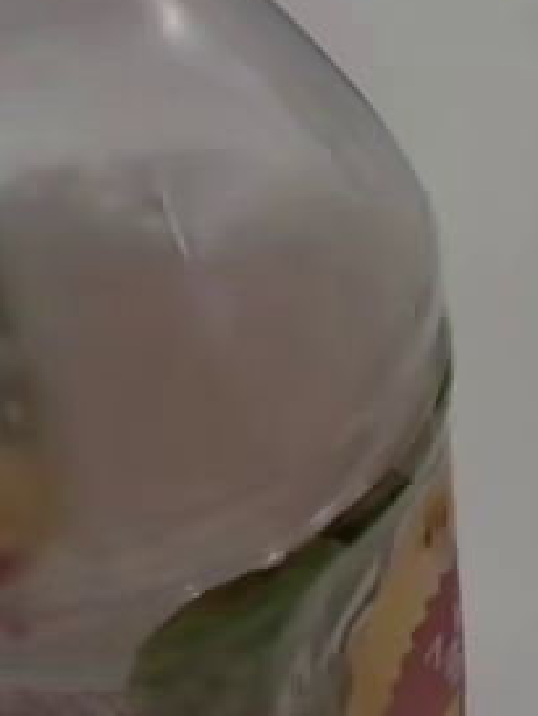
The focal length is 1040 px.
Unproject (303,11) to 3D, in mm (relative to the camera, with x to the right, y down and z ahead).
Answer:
(17, -170, 500)

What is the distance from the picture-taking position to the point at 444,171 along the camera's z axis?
37.1cm

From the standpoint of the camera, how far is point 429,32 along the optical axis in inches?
18.32

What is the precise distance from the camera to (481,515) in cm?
24.7

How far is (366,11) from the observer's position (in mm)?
492

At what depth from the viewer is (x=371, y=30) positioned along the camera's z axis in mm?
475

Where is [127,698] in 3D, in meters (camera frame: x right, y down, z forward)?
(-0.011, 0.026, 0.078)

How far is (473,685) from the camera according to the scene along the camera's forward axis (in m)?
0.212

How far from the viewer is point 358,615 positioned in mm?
86

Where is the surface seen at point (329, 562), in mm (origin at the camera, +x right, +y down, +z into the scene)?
(5, 16, 79)

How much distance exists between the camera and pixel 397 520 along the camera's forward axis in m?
0.085

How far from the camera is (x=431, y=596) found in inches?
3.86
